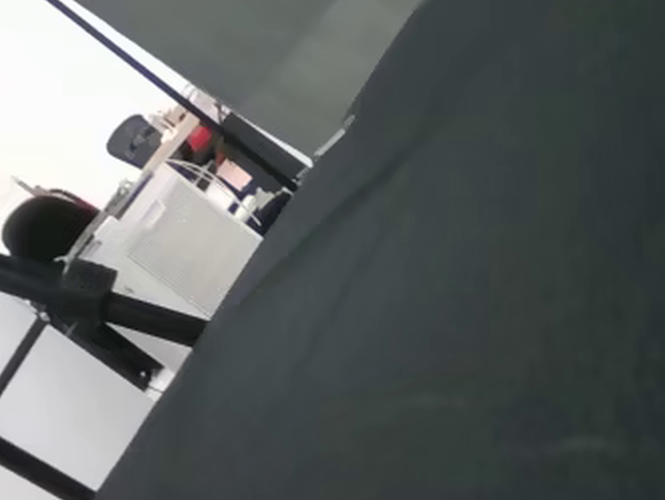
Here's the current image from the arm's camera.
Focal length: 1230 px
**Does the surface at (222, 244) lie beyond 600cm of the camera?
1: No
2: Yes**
1

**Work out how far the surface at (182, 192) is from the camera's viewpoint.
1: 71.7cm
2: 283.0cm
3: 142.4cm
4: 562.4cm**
2

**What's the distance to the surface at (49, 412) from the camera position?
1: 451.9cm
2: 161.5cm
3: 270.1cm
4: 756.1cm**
3

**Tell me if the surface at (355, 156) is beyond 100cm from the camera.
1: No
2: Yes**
1

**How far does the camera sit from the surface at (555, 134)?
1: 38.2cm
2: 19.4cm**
1

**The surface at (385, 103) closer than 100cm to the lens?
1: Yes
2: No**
1

